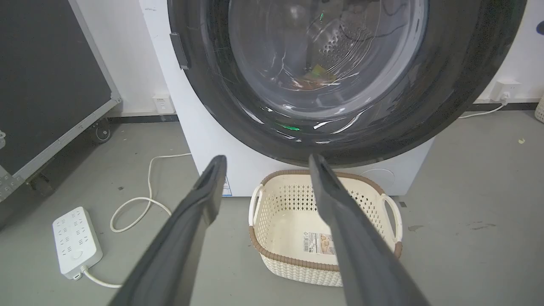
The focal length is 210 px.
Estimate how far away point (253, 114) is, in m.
0.441
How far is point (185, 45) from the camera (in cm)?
36.3
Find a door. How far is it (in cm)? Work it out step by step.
Location: (459, 84)
Opposite edges: (190, 84), (488, 84)
Size in the image = 488 - 190 = 298 px
Physical size: about 51.4 cm
Depth = focal length * physical size / size in the image = 210 * 51.4 / 298 = 36.2 cm
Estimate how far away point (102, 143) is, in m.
1.050
